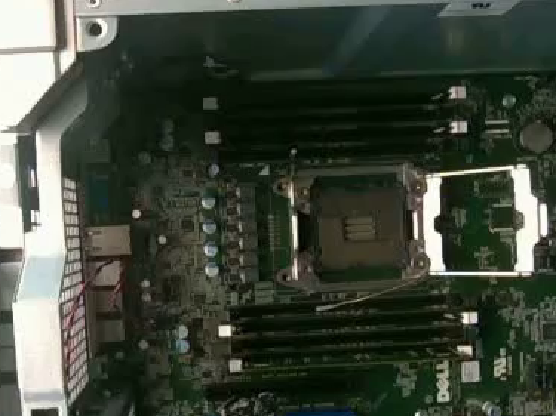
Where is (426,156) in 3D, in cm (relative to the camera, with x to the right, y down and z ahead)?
(9.1, -3.1, 37.3)

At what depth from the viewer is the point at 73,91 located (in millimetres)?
218

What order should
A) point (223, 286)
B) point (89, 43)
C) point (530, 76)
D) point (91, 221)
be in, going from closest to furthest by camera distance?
point (89, 43) < point (91, 221) < point (223, 286) < point (530, 76)

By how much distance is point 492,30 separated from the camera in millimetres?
299

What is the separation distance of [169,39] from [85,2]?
55 millimetres

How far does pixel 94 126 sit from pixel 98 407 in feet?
0.471

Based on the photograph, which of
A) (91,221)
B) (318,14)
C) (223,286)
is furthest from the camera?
(223,286)

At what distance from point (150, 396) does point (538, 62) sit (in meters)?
0.310

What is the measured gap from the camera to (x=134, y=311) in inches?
13.60

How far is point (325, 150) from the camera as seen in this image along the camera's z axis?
367mm

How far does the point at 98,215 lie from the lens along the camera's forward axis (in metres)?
0.336

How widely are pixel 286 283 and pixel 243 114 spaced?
106 mm

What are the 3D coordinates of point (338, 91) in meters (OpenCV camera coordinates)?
(0.036, -0.071, 0.368)

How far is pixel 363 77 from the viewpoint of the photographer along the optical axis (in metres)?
0.370

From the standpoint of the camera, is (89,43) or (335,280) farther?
(335,280)

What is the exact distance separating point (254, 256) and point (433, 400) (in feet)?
0.482

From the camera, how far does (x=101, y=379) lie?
1.063ft

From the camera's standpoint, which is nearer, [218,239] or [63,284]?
[63,284]

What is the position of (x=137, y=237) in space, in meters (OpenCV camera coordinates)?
(-0.086, 0.018, 0.351)

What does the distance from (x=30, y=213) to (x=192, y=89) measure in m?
0.158

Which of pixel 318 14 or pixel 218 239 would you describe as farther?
pixel 218 239

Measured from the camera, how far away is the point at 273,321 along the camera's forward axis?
357mm

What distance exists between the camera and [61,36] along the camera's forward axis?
0.207m
